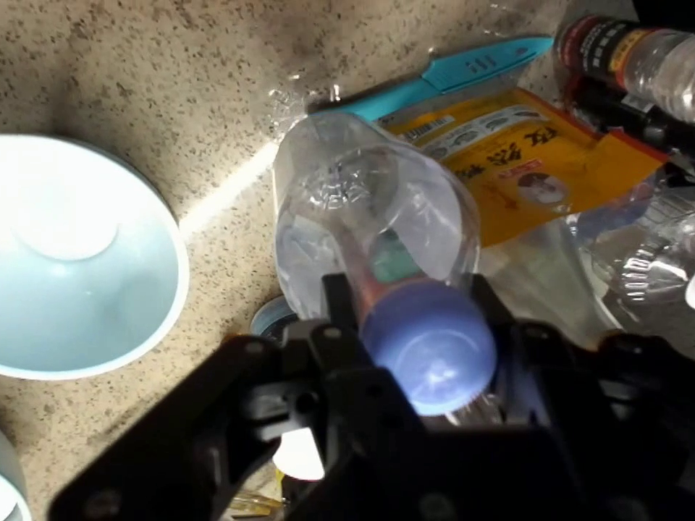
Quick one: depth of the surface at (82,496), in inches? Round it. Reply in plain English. Approximately 3 inches.
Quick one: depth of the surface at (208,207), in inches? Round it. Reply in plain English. Approximately 17 inches.
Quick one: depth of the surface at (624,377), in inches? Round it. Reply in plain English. Approximately 5 inches.
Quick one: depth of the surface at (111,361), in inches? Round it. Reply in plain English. Approximately 15 inches.
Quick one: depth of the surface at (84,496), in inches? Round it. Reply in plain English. Approximately 3 inches.
